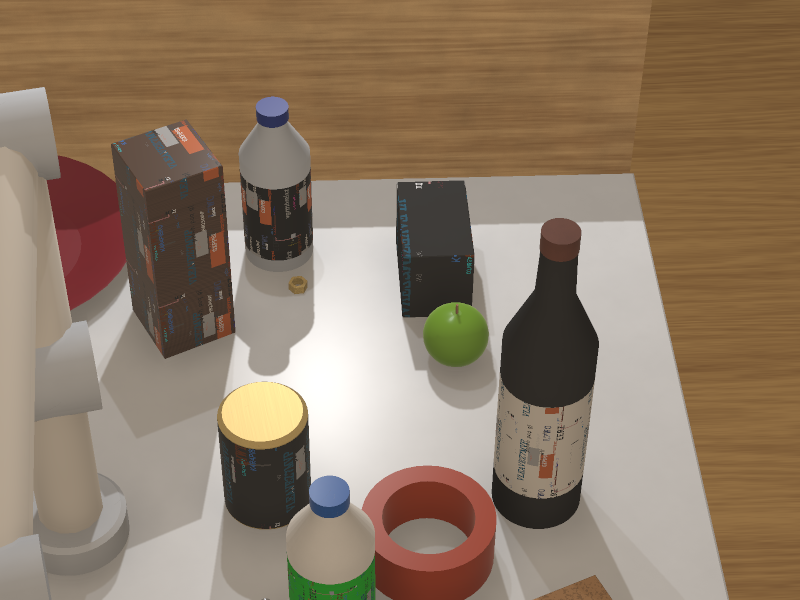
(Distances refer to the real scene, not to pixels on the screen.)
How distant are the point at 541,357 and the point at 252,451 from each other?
9.68 inches

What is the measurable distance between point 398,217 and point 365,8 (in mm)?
224

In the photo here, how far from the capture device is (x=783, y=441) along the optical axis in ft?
9.13

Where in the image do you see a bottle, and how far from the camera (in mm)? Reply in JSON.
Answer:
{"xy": [545, 391], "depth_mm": 1367}

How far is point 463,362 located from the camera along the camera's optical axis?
1.59 m

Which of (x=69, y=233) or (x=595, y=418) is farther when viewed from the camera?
(x=69, y=233)

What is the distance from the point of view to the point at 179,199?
1.51 meters

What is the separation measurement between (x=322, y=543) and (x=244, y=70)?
65.0 cm

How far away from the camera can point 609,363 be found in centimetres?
162.4

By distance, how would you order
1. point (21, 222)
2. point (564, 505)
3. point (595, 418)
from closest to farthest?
point (21, 222), point (564, 505), point (595, 418)

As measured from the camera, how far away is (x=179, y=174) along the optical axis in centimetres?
150.0

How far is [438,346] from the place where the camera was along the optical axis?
1.59 metres

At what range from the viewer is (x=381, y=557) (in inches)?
55.19

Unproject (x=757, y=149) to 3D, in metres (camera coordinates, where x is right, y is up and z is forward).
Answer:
(0.674, 0.284, 3.316)

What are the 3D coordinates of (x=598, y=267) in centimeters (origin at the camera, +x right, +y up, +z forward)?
(19.4, 3.2, 171.9)

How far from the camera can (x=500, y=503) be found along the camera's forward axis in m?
1.49

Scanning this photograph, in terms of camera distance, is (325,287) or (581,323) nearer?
(581,323)

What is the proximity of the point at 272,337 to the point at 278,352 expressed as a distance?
2.1 cm
